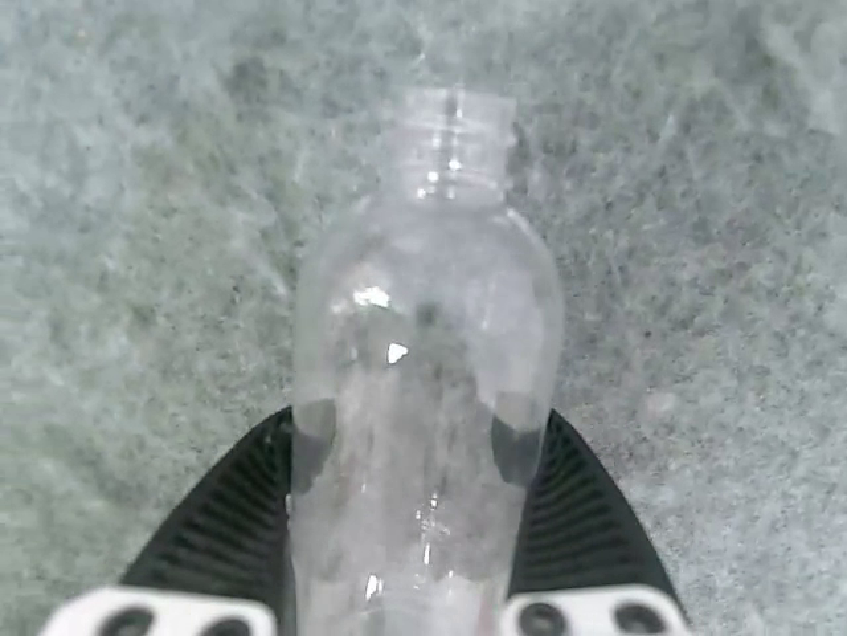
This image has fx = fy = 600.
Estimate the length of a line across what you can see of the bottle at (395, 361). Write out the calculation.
True span ≈ 5.8 cm
Opposite edges: (296, 359), (556, 366)
Span in pixels = √((556 - 296)² + (366 - 359)²) = 260 px
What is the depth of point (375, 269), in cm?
11.8
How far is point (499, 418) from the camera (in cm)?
12.4
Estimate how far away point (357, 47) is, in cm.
11.6
